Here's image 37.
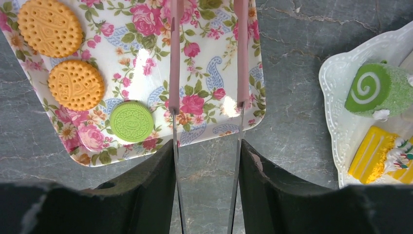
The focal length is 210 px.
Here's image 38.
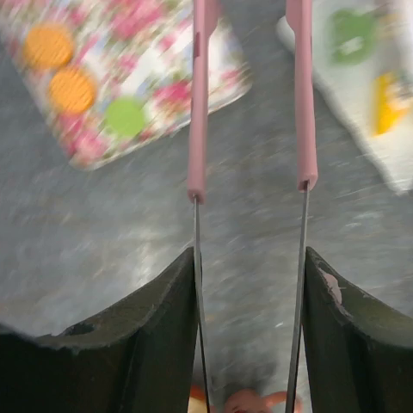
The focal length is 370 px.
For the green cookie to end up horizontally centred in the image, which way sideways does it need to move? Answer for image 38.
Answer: Left
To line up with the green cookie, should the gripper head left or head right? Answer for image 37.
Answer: Left
